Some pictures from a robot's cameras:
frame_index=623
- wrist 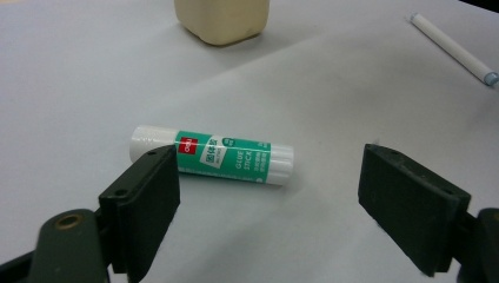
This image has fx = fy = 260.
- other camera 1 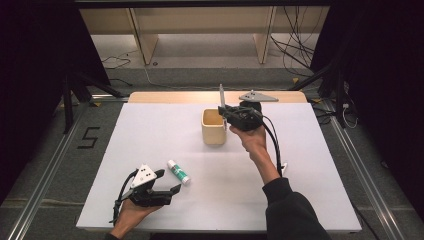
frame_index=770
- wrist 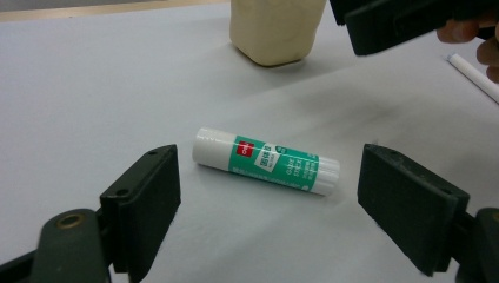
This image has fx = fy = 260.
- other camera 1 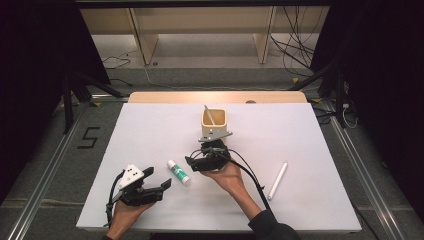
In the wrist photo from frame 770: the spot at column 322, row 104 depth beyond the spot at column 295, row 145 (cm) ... 4.7
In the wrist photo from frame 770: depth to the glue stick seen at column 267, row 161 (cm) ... 16.6
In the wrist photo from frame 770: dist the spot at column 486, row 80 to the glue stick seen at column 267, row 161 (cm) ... 32.8
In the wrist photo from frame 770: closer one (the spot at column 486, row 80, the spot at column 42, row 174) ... spot at column 42, row 174
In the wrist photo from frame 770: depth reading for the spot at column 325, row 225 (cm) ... 16.3
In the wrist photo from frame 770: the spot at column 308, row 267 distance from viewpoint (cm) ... 14.3
